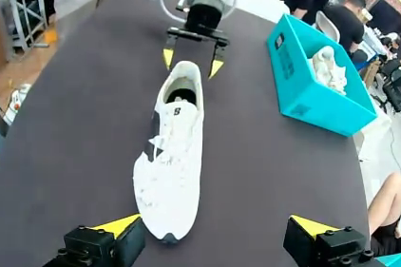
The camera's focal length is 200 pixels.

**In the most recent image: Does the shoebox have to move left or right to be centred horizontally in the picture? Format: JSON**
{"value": "left"}

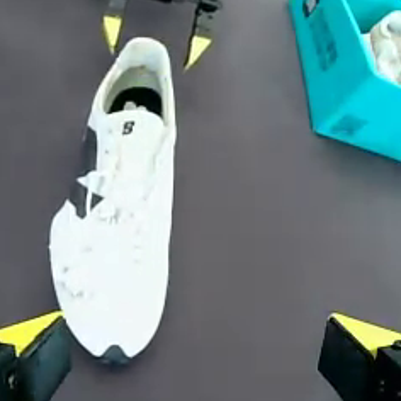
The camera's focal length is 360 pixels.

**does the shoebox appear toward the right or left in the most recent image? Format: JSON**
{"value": "right"}

